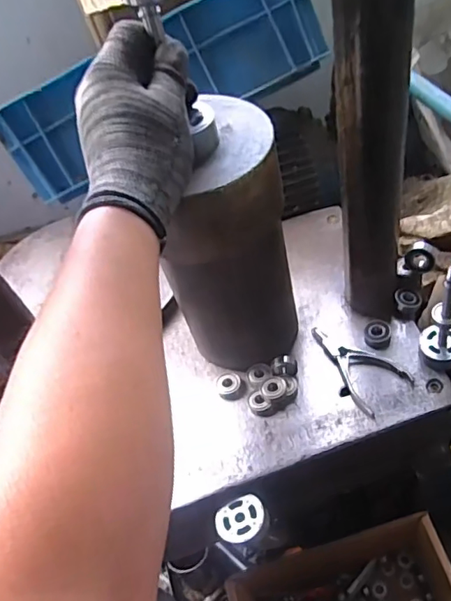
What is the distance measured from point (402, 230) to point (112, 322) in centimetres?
62.5

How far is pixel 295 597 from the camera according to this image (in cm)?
77.2

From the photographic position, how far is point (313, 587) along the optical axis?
2.586 ft

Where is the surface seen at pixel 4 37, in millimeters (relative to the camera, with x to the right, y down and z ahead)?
(-320, -383, 990)

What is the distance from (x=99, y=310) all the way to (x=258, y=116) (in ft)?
0.913

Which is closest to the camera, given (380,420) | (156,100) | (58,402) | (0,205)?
(58,402)

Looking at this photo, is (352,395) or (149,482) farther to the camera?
(352,395)

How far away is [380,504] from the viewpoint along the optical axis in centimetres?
75.1

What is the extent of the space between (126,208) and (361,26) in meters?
0.235

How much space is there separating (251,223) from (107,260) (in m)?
0.172

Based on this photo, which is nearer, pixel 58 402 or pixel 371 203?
pixel 58 402

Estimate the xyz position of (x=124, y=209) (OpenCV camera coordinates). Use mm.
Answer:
(-59, -52, 372)

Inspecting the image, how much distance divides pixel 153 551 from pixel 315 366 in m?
0.390

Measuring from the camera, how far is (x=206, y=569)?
86.0 cm

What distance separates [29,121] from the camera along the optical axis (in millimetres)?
782

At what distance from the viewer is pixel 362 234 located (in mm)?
576

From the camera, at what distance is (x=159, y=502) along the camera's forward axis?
27.0 centimetres

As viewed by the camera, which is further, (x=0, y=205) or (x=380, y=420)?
(x=0, y=205)

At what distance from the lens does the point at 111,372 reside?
284mm

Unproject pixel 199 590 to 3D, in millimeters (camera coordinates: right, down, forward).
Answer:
(-49, 514, 859)

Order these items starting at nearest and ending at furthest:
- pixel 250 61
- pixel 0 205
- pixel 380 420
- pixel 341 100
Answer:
pixel 341 100, pixel 380 420, pixel 250 61, pixel 0 205

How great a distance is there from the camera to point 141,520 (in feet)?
0.821

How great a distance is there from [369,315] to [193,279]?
0.233m
